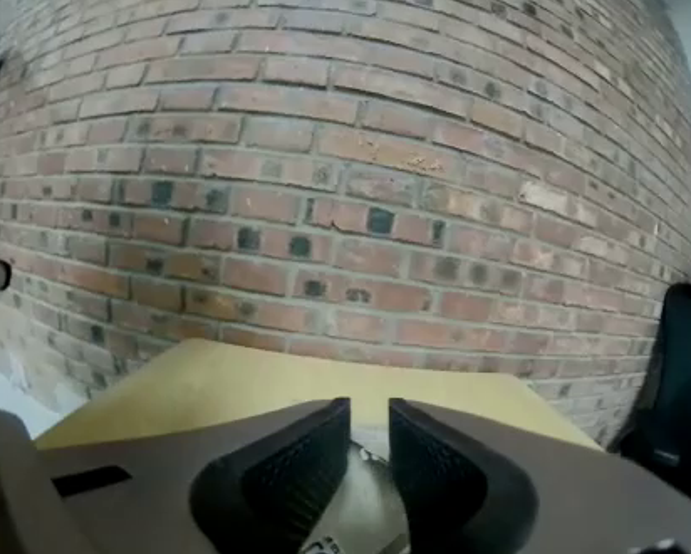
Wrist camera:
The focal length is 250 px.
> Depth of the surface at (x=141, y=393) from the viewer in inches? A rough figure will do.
Looks like 10 in.
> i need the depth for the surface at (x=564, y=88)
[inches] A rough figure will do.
The surface at (x=564, y=88) sits about 14 in away.
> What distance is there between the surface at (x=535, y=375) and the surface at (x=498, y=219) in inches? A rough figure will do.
Around 14 in, point to point.
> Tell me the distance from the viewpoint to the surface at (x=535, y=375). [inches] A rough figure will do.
It's roughly 18 in from the lens.
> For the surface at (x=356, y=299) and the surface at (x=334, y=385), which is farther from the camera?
I think the surface at (x=356, y=299).
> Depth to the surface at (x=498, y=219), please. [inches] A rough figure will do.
That's 16 in.
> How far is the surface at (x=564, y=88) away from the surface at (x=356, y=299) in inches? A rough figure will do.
Roughly 25 in in a straight line.
